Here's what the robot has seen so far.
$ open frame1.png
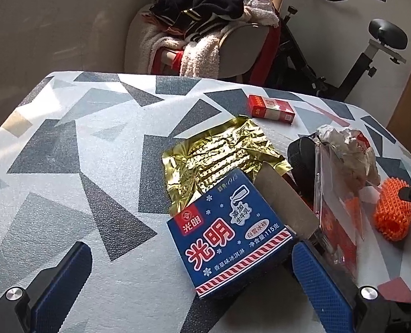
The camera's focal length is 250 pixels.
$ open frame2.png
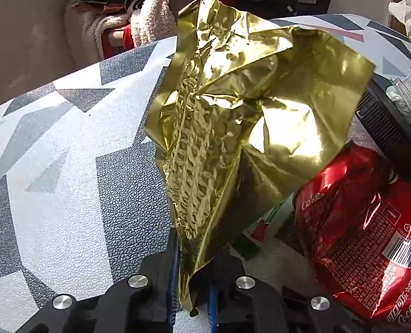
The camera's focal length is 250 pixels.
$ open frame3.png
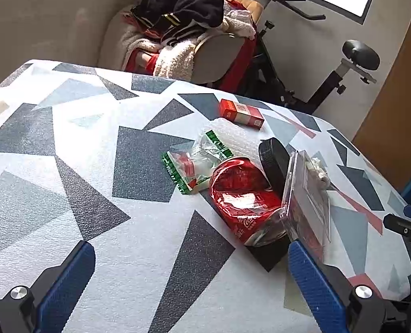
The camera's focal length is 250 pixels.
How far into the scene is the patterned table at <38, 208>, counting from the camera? 8.0 inches
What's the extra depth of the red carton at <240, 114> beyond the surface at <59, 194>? 10.3 inches
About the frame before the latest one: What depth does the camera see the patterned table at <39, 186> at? 7.7 inches
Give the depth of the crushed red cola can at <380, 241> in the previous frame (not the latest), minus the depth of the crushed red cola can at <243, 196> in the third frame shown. -6.9 inches
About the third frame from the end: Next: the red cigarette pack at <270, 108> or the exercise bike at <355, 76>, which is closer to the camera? The red cigarette pack
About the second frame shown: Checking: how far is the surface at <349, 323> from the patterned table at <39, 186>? 9.7 inches
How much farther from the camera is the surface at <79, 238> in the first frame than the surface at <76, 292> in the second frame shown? 3.4 inches
